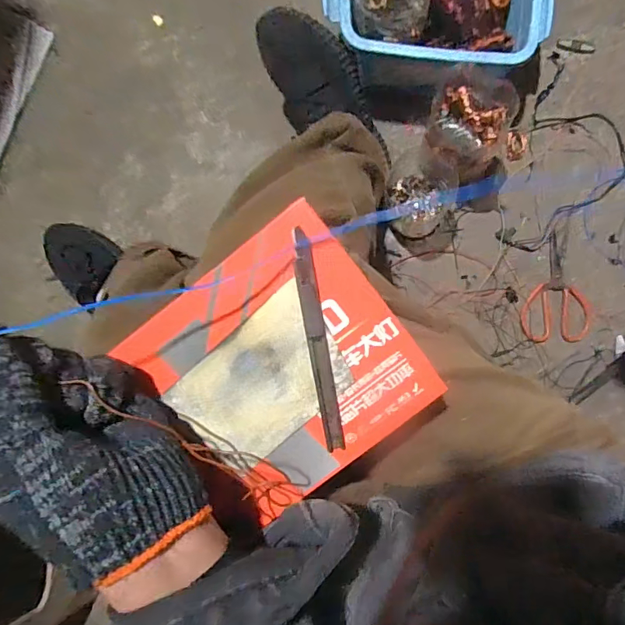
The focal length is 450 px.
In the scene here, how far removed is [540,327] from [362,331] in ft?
1.91

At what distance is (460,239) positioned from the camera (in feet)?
2.50

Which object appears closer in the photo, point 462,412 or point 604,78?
point 462,412

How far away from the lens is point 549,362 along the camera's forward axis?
2.374 feet

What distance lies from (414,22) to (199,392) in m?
0.58

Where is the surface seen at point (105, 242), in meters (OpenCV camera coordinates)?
(-0.318, -0.100, 0.833)

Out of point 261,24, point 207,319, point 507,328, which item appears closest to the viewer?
point 207,319

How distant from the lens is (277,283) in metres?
0.27

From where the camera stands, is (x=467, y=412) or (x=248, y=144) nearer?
(x=467, y=412)

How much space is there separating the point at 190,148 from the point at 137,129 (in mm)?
86

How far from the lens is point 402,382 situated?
0.949 ft

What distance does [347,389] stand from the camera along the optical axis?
0.29 m

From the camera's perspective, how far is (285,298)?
0.905ft

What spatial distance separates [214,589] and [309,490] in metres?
0.10

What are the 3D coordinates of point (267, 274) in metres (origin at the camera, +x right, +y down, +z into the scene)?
(-0.022, -0.019, 0.273)

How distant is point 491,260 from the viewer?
74.7 centimetres

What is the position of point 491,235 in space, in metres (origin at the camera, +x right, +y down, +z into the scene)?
(0.309, -0.126, 0.747)

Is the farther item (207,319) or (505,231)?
(505,231)

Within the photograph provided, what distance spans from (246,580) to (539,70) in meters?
0.85

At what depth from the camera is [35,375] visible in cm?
22.9

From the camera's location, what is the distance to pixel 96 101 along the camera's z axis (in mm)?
850

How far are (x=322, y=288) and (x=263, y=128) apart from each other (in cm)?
62.3

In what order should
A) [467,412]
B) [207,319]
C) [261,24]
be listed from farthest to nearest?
[261,24] → [467,412] → [207,319]
